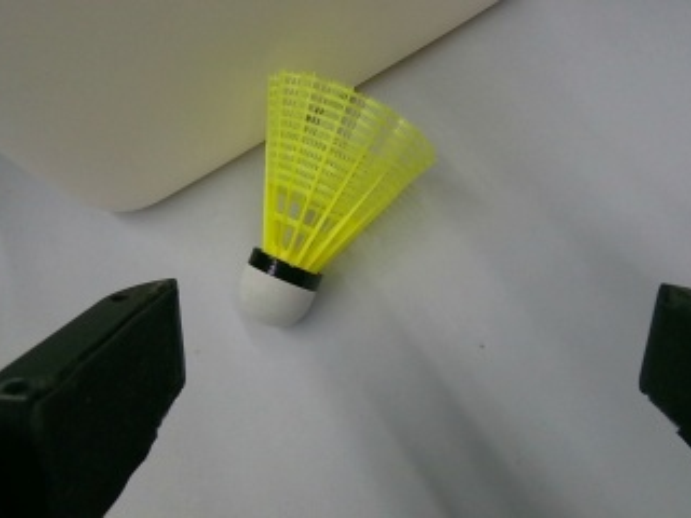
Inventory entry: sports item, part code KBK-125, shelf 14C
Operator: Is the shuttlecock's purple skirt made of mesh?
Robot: The skirt is mesh, but it is yellow rather than purple.
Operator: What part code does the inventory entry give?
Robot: KBK-125
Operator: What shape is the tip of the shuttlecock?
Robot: Rounded, like a dome
Operator: Work out how far the shuttlecock at pixel <324, 206> is from the spot at pixel <175, 74>. Report lengths in inches.
Robot: Close to 2.5 inches.
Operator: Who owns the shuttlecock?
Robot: The photo can't tell us that.
